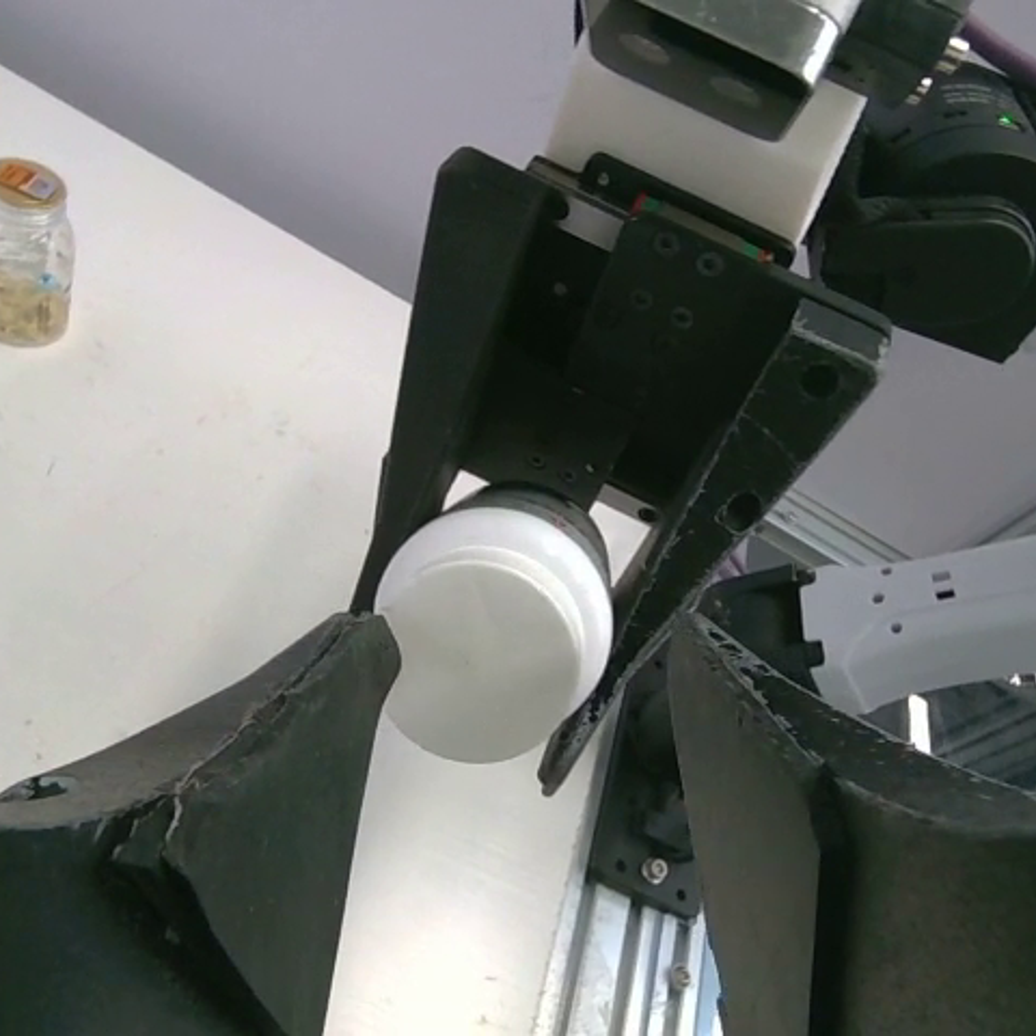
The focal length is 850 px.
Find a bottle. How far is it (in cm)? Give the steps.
Position in the image: (18, 221)
Edges: (21, 160), (21, 344)
Size in pixels = 344 - 160 = 184 px
Real size ≈ 10.0 cm
Distance = focal length · real size / size in pixels = 850 · 10.0 / 184 = 46.2 cm
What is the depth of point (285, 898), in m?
0.091
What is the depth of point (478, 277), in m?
0.179
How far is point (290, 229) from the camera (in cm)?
69.4
